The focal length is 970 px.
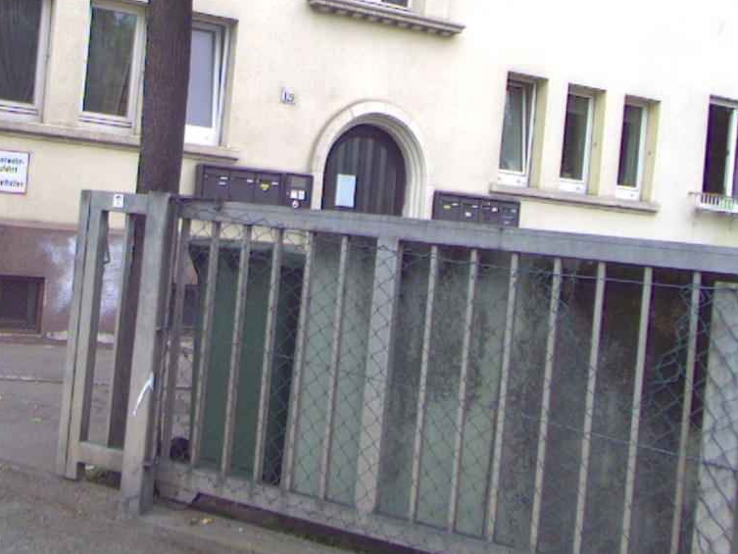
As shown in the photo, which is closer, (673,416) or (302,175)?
(673,416)

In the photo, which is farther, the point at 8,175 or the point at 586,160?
the point at 586,160

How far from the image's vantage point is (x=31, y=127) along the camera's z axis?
766 cm

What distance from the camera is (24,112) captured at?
7.83 meters

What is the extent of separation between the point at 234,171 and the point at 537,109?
3874 millimetres

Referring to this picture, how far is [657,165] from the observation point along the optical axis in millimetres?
11821

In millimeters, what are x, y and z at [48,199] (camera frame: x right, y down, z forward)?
(-2698, -618, 7846)

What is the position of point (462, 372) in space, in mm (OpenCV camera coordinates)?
(316, 322, 3568)

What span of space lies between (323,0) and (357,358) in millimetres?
6006

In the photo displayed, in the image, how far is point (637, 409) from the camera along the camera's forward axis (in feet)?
11.0

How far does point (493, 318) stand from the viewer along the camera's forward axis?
352 centimetres

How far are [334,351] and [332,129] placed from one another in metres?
5.74

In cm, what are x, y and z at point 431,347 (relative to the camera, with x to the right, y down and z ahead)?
(21, 24, 358)

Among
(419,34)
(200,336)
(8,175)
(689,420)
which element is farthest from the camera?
(419,34)

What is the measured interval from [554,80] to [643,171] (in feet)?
5.92

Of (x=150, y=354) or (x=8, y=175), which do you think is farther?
(x=150, y=354)

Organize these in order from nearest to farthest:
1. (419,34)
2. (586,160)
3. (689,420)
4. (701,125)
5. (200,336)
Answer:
(689,420) < (200,336) < (419,34) < (586,160) < (701,125)

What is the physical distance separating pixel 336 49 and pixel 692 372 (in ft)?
21.8

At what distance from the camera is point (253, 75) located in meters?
8.83

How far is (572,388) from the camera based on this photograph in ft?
11.2

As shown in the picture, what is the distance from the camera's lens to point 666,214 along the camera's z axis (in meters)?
12.0

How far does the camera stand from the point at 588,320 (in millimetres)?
3401

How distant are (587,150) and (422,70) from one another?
2502 mm
